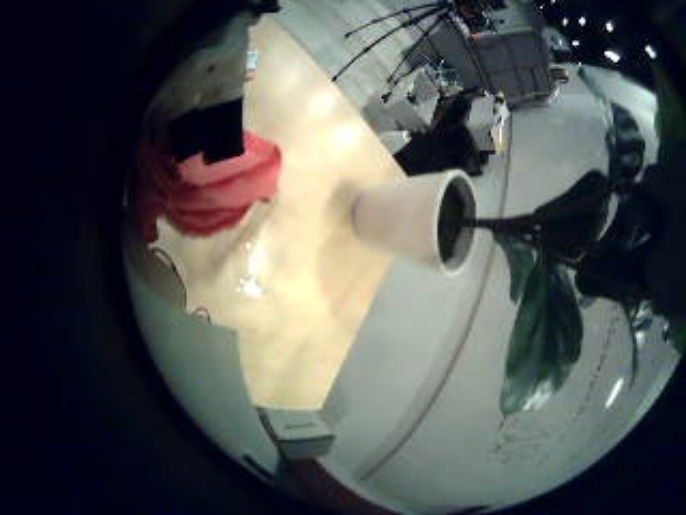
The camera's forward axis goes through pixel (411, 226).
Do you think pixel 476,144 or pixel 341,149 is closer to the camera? Pixel 341,149.
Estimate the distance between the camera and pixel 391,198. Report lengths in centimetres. Roughly 26.9 cm.
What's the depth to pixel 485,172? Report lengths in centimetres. Roughly 106.6 cm.
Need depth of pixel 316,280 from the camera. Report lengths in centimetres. Roughly 28.7 cm.
